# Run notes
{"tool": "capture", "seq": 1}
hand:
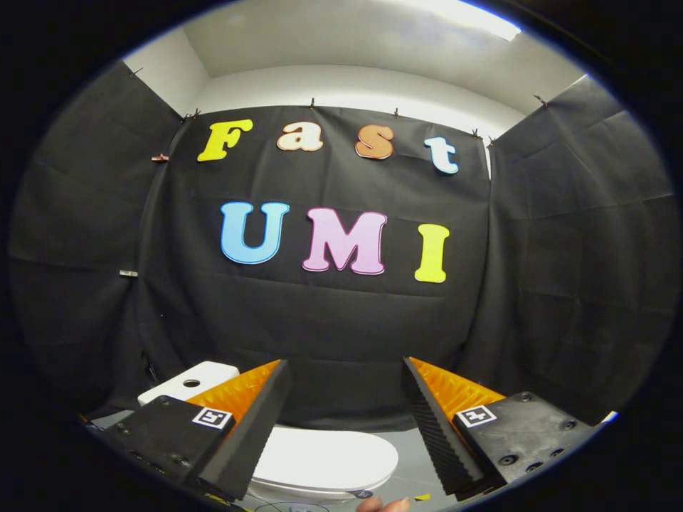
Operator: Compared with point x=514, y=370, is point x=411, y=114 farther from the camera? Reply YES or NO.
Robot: YES
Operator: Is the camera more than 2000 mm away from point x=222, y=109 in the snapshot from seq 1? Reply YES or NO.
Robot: NO
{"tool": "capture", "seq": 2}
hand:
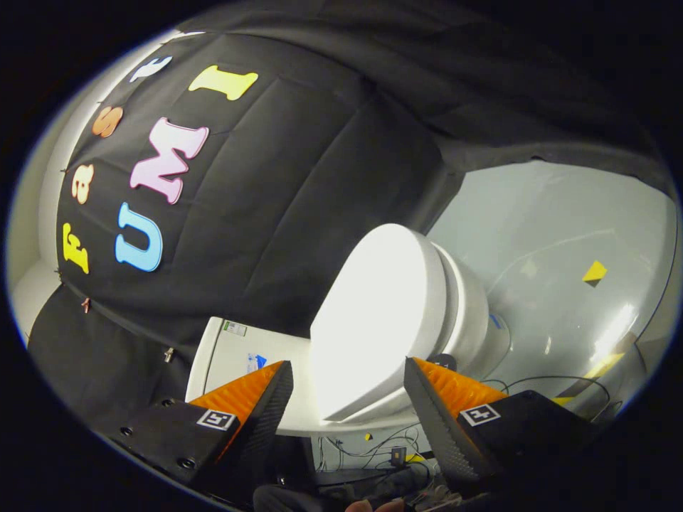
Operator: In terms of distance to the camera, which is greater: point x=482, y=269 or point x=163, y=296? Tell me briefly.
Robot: Probably point x=163, y=296.
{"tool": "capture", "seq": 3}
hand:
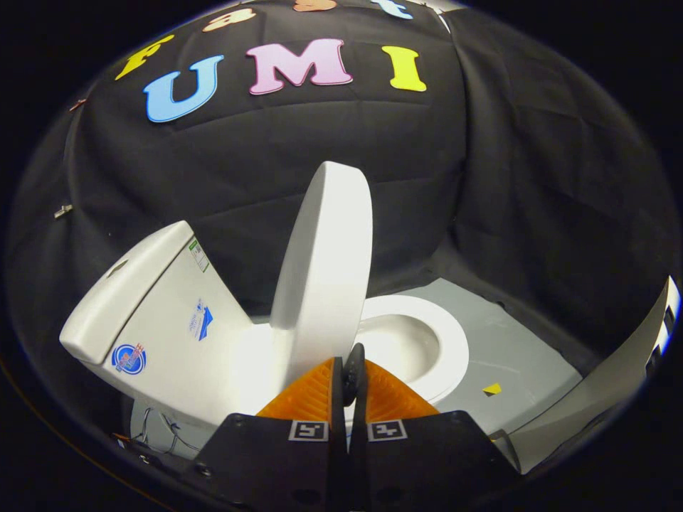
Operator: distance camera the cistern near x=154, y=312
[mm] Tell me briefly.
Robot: Roughly 207 mm.
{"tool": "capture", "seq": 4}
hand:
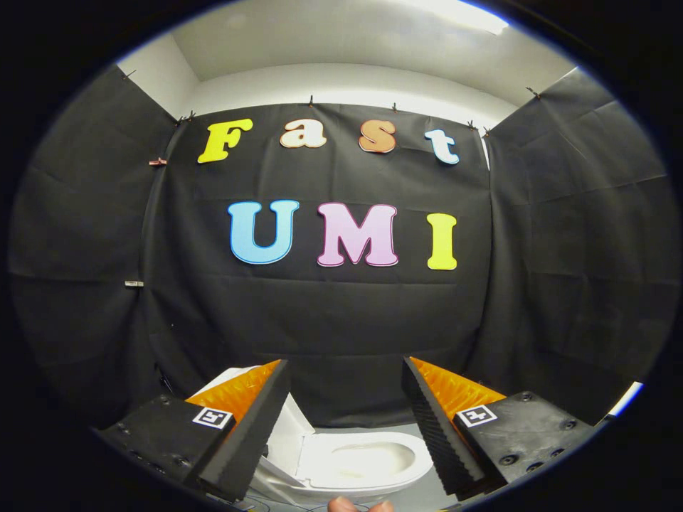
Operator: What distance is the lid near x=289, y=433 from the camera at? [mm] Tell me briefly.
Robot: I'd estimate 487 mm.
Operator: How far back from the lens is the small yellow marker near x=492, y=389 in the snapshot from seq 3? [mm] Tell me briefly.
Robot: Looks like 528 mm.
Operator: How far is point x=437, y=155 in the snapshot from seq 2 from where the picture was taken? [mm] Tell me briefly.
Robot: Roughly 884 mm from the viewpoint.
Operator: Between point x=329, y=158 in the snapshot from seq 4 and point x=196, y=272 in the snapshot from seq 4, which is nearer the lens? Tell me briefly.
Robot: Pretty sure it's point x=196, y=272 in the snapshot from seq 4.
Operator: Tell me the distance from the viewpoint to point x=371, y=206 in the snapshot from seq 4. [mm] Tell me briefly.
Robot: About 1050 mm from the camera.
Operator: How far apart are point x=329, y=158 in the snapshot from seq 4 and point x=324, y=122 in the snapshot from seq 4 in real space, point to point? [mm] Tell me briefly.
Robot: roughly 303 mm
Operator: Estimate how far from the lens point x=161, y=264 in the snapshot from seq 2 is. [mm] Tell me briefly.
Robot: Roughly 813 mm from the viewpoint.
